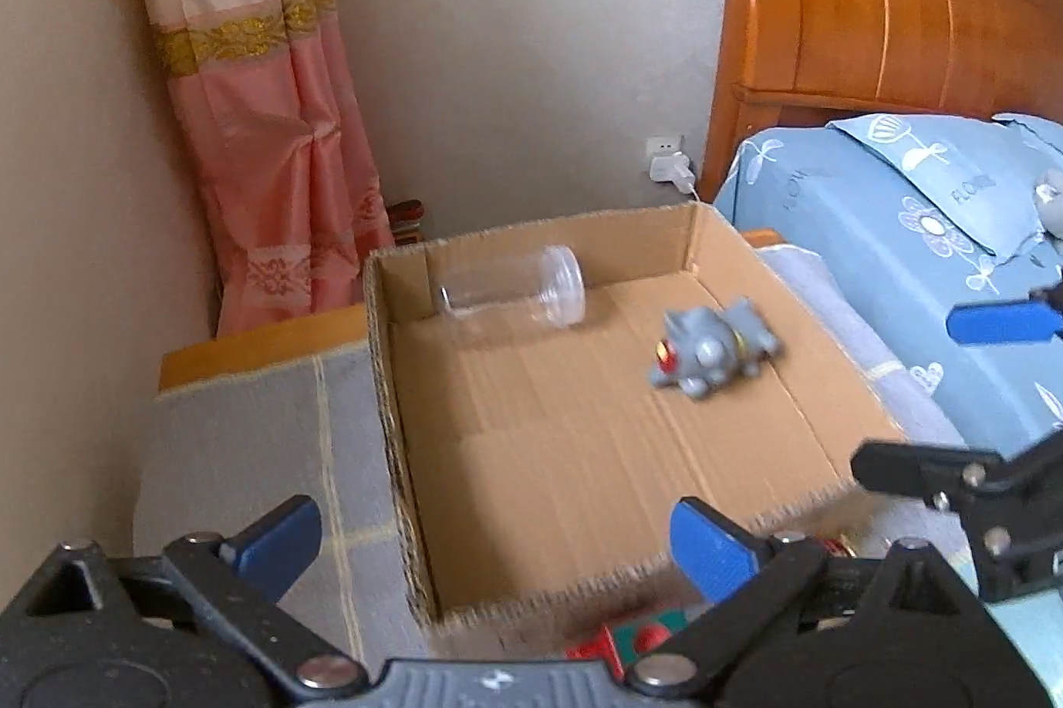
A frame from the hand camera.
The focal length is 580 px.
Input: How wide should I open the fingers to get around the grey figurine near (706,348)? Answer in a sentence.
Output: It's about 4.7 cm across.
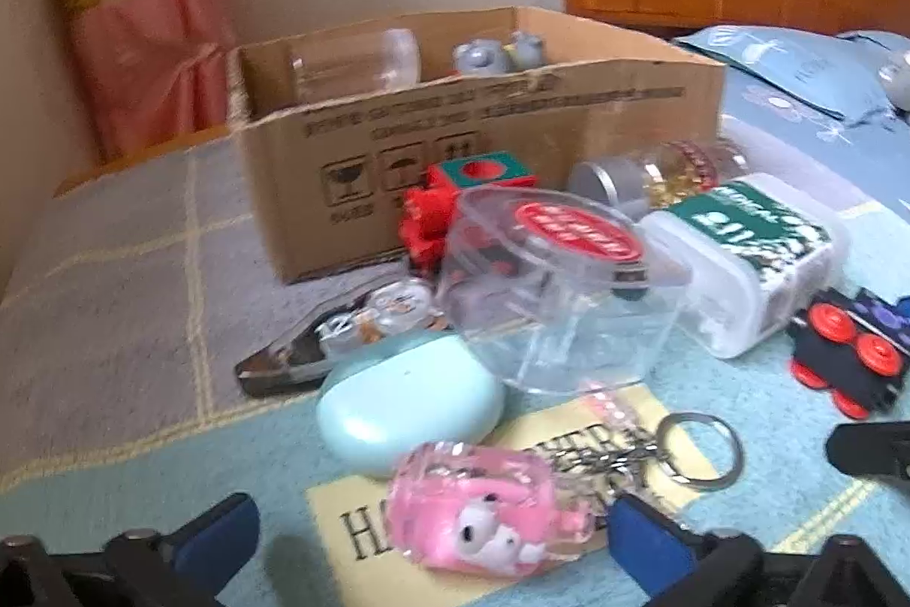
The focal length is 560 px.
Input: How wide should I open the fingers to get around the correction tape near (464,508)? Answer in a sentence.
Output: It's about 3.1 cm across.
